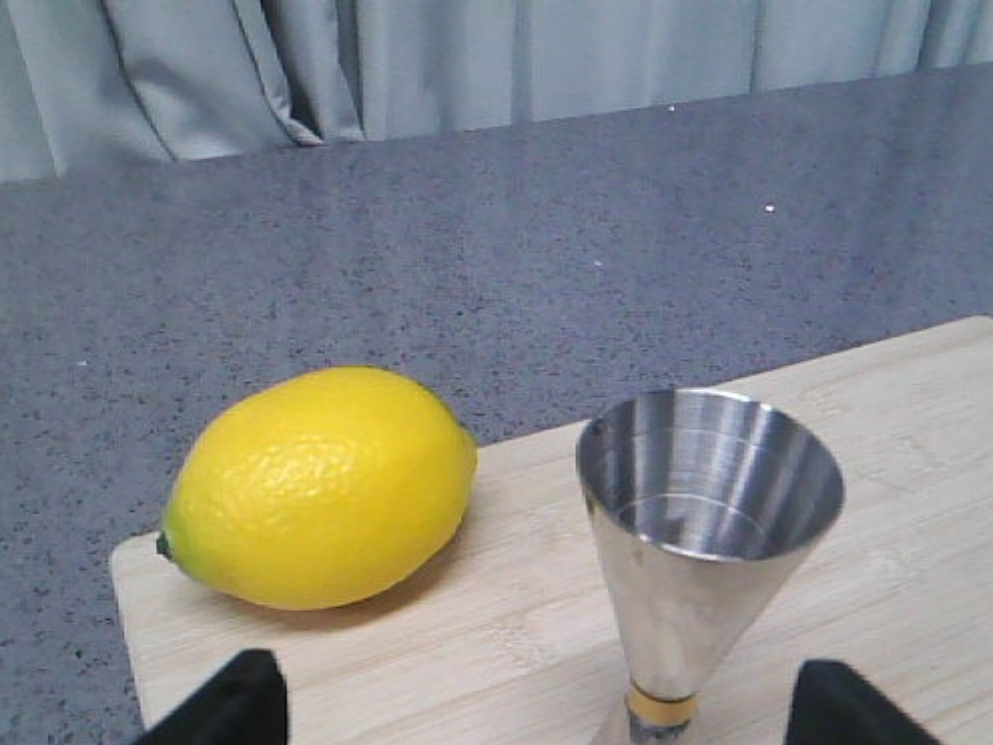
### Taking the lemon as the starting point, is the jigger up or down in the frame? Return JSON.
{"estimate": "down"}

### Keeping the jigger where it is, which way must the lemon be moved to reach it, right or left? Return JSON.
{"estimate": "right"}

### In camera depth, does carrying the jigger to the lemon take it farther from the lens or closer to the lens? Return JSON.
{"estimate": "farther"}

